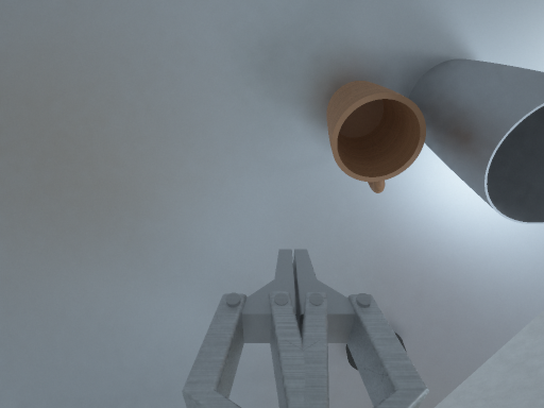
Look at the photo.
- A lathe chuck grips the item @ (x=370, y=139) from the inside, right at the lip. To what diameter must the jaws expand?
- Approx. 0.063 m.
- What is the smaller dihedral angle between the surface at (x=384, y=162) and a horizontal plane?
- Approx. 87 degrees.
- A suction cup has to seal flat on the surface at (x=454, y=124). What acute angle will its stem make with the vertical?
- Approx. 89 degrees.
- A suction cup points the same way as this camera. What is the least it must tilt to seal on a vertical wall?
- Approx. 59 degrees.
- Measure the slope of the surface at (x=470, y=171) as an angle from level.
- Approx. 90 degrees.
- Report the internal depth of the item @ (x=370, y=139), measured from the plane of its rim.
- Approx. 0.083 m.
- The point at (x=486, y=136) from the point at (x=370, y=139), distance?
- Approx. 0.133 m.
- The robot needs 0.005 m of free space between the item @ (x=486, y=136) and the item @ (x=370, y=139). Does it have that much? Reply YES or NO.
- YES.
